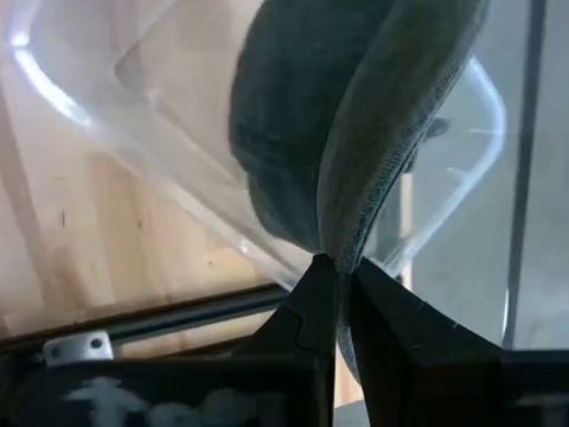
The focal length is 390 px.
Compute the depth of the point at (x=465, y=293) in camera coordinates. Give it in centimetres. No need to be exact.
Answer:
163 centimetres
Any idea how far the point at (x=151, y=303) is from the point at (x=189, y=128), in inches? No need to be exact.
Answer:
7 inches
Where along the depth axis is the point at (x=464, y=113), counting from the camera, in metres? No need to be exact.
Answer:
0.42 metres
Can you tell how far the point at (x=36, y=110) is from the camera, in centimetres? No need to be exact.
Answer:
32 centimetres
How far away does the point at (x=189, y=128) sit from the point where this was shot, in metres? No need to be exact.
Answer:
0.35 metres
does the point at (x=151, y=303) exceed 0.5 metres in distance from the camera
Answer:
no
